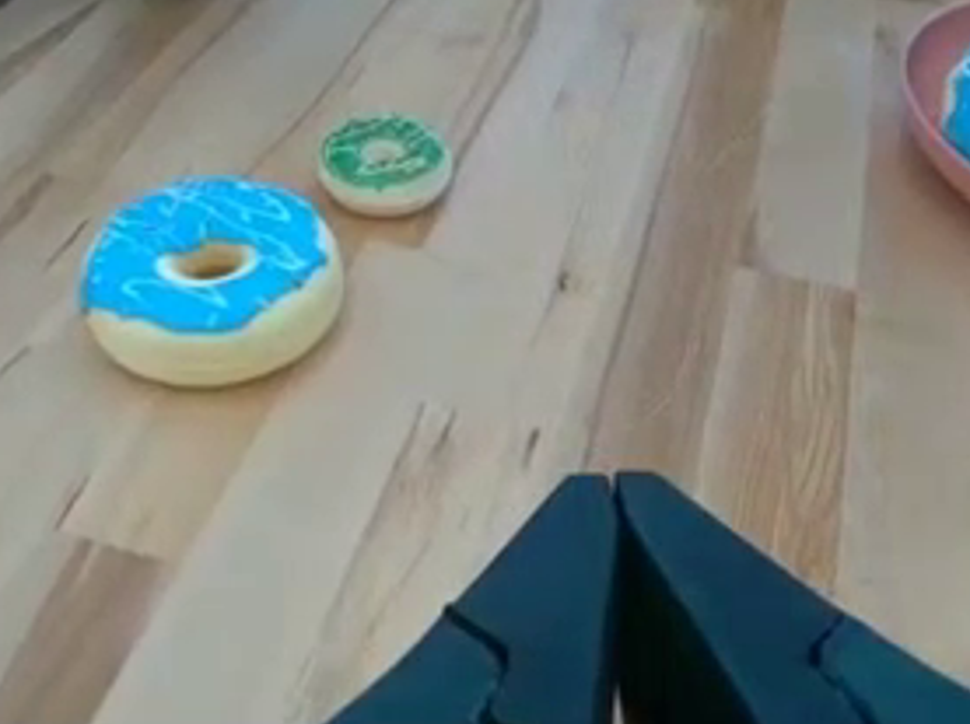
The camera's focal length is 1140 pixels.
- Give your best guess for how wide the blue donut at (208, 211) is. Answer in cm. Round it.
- 8 cm
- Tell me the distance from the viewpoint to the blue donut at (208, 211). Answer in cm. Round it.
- 38 cm
